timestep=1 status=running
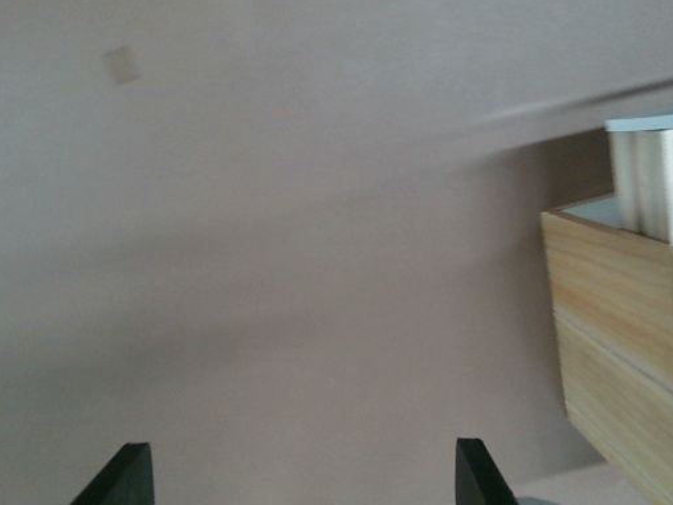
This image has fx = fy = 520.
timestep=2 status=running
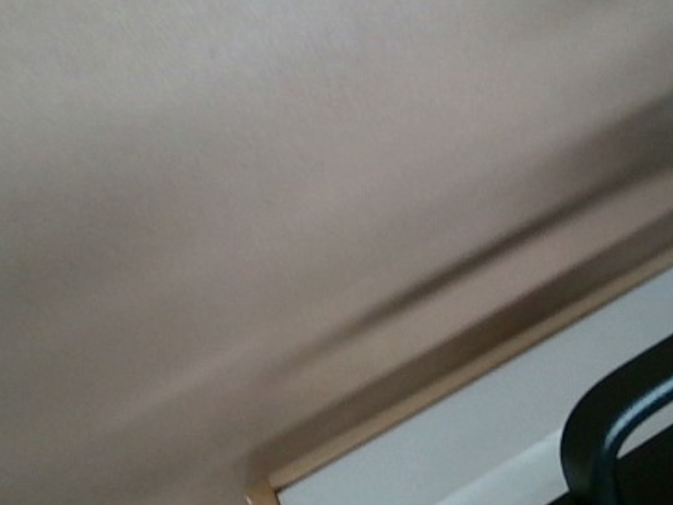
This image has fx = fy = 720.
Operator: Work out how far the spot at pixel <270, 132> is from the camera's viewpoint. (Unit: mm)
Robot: 277
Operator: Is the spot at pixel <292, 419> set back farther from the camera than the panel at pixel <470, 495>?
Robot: Yes.
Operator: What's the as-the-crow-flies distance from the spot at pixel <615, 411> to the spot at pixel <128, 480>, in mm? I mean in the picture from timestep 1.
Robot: 478
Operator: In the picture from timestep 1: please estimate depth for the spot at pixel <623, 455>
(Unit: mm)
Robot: 480
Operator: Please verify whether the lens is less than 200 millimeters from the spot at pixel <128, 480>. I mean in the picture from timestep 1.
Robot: Yes.
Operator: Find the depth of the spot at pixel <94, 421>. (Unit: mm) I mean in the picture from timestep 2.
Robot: 281
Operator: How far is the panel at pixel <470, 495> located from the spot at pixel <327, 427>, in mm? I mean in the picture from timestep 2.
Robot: 92
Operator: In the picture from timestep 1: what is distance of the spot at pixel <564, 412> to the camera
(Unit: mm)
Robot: 597
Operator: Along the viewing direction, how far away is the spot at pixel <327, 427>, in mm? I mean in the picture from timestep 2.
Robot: 312
